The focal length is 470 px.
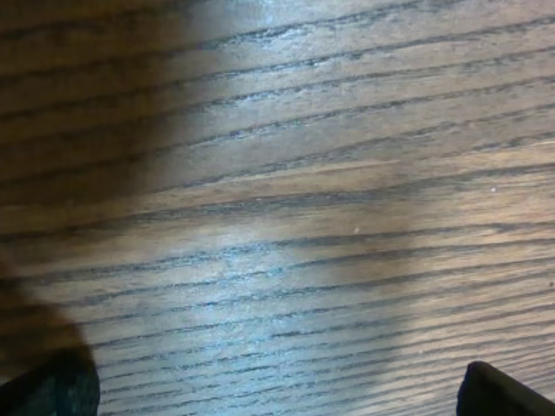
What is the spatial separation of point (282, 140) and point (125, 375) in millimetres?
60

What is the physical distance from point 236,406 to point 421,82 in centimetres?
8.4

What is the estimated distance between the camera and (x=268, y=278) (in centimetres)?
9.8

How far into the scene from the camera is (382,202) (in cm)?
9.8

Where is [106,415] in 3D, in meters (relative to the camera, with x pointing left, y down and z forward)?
(0.038, 0.046, 0.102)

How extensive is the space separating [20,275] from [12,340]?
15 millimetres

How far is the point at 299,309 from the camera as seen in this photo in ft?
0.339

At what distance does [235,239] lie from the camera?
0.302 feet

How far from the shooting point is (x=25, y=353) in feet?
0.296

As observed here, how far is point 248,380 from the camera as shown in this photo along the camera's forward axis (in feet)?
0.355

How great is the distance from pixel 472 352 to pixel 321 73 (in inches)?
3.47

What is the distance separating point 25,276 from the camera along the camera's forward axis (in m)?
0.084

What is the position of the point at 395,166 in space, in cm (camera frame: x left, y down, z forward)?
(-2.4, -0.8, 9.5)

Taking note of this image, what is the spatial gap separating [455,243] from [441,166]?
0.021 meters

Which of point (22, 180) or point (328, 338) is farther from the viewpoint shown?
point (328, 338)

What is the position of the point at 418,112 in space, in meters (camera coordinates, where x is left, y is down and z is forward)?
(-0.028, -0.019, 0.092)

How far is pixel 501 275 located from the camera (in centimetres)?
11.6

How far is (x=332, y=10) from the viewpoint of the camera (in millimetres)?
80

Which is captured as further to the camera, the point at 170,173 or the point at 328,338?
the point at 328,338

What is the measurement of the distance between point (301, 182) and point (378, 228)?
2.1 centimetres
